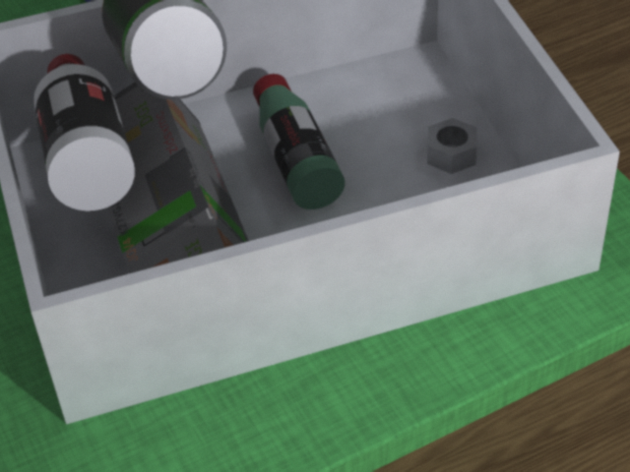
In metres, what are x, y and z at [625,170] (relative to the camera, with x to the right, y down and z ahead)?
(0.470, -0.099, 1.982)

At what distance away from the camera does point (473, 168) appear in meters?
1.039

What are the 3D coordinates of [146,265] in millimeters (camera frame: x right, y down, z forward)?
(-116, 20, 891)

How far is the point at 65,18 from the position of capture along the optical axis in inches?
39.74

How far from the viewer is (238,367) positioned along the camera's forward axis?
0.907 m

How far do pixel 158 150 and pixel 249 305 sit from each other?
0.500 feet

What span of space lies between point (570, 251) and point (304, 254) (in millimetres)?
210

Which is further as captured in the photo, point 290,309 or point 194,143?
point 194,143

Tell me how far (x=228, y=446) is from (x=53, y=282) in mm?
203

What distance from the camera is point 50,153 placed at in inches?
34.73

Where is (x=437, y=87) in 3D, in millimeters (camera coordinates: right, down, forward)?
(104, -127, 1109)

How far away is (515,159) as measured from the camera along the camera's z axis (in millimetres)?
1043

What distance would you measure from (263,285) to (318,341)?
0.270 feet

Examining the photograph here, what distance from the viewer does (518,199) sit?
87.7cm

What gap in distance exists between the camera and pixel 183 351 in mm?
875

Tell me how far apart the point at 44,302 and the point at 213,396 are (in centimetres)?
15.2

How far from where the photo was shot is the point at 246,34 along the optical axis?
1.079 meters

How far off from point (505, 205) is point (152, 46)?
26.8 cm

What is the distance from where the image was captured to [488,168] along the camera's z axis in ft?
3.406
